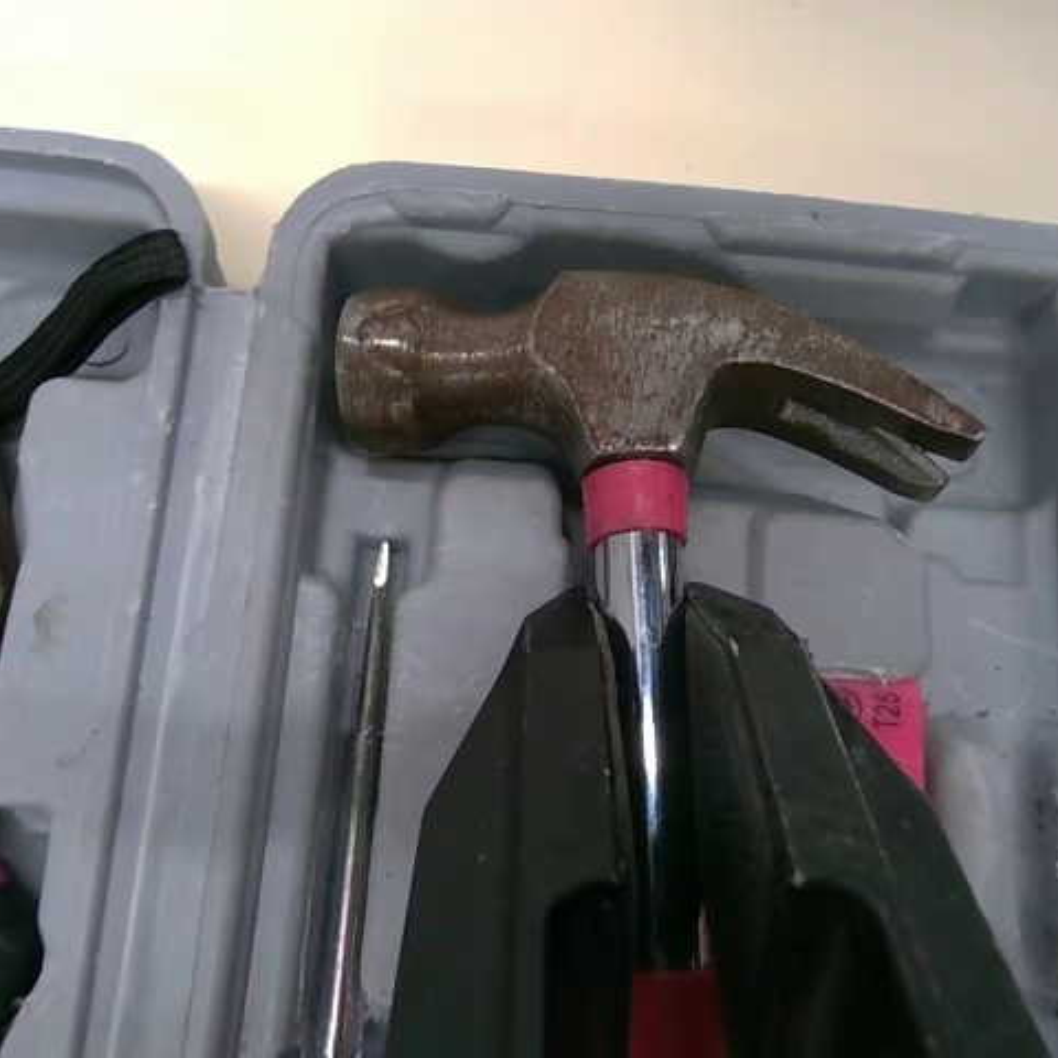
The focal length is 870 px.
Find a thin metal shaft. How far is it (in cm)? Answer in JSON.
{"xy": [638, 563], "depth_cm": 9.6}
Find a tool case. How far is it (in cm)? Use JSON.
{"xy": [197, 508], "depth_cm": 10.3}
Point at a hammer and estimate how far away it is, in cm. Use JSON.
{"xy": [622, 364], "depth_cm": 10.1}
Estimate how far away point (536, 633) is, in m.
0.09
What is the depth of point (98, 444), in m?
0.10
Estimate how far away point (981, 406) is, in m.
0.12
